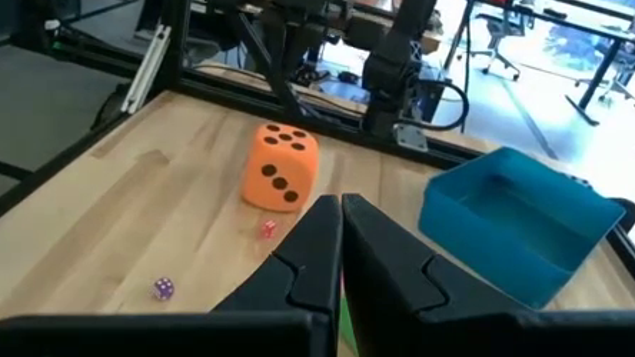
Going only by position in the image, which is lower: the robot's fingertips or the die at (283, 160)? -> the robot's fingertips
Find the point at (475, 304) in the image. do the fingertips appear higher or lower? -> higher
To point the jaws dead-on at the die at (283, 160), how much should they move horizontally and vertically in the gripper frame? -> left: 34 millimetres, down: 150 millimetres
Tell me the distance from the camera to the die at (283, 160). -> 524 millimetres
